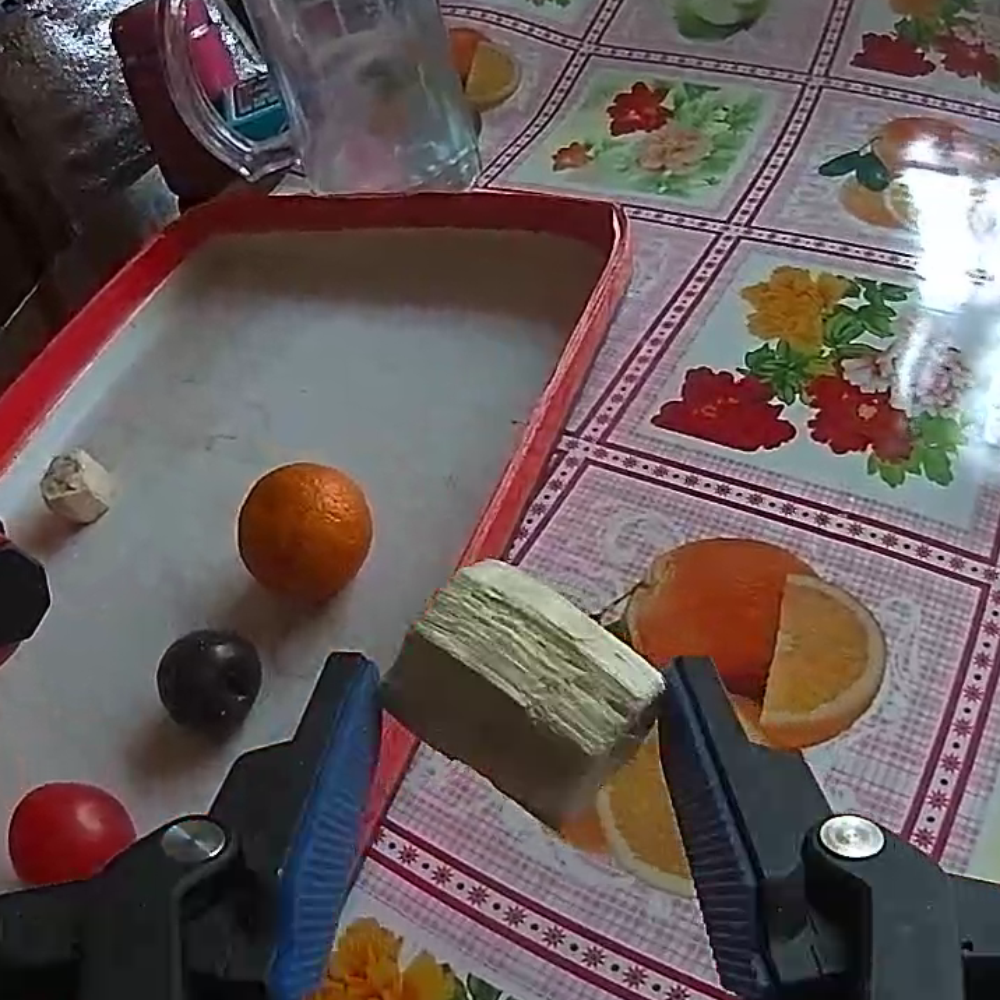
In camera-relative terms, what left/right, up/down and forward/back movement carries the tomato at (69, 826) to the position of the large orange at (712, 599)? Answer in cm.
right 15 cm; up 5 cm; forward 4 cm
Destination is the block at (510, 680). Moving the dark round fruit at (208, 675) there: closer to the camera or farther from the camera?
closer
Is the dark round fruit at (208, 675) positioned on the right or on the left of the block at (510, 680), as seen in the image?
left
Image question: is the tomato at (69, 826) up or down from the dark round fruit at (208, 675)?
down
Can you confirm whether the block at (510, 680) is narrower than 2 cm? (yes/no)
no
